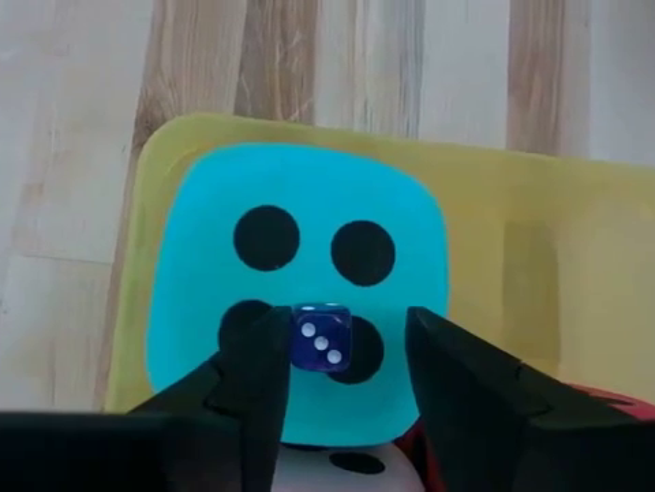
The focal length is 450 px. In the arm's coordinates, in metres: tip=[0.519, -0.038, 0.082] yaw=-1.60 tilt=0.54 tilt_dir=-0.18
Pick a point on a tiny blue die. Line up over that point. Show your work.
Tiny blue die: at (318, 338)
Spot straight below the gripper: (352, 322)
Offset right in the image ≈ -0.009 m
Offset up in the image ≈ -0.004 m
Image right, in the arm's axes = (cos(yaw), sin(yaw)) = (cos(-1.60), sin(-1.60)) = (-0.029, -1.000)
Image up, in the arm's axes = (-sin(yaw), cos(yaw)) = (1.000, -0.029)
Move = offset right × image right + offset up × image up = -0.009 × (-0.029, -1.000) + (-0.004) × (1.000, -0.029) = (-0.004, 0.009) m
New position = tip + move = (0.519, -0.038) + (-0.004, 0.009) = (0.515, -0.029) m
Distance to move = √((-0.004)² + 0.009²) = 0.010 m
Already lined up (within 0.02 m)? 0.010 < 0.02, so yes
